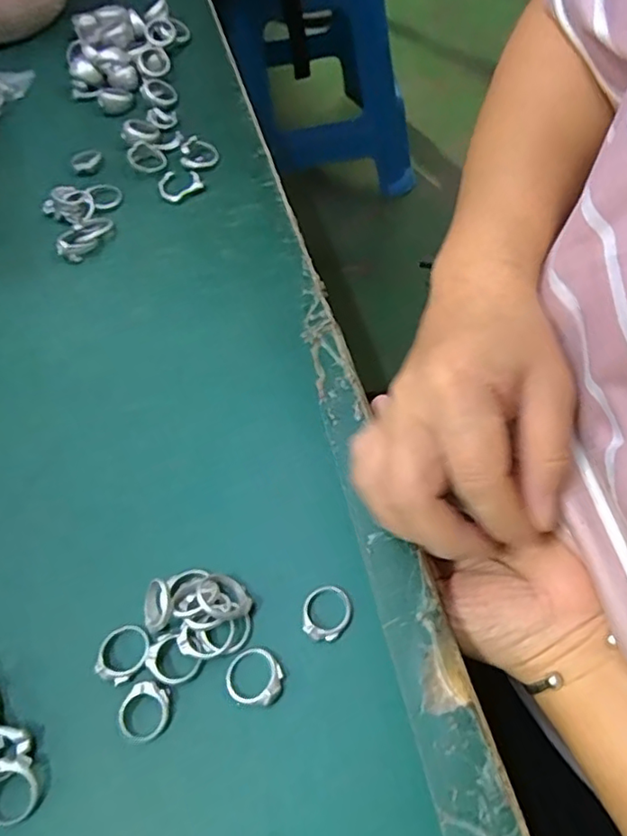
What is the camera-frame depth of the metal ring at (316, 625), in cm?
24.3
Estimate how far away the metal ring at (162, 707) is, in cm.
22.7
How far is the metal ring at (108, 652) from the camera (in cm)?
23.8
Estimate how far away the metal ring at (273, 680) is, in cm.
23.3
